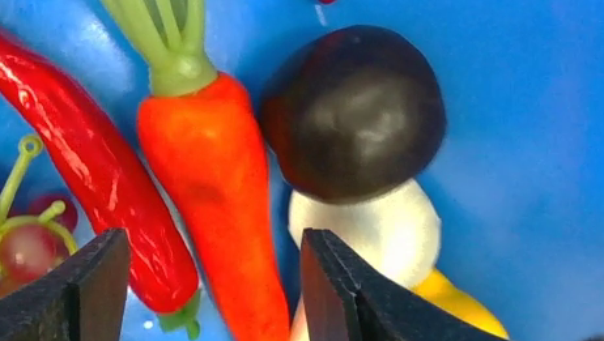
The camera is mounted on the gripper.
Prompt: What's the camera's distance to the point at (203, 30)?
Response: 18 cm.

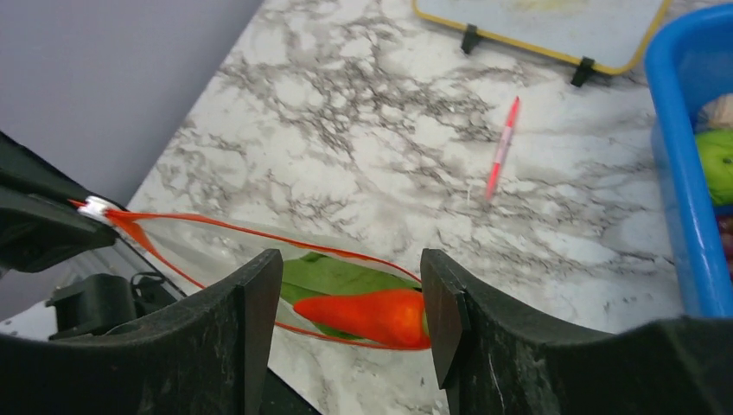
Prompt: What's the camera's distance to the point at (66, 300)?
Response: 41 cm.

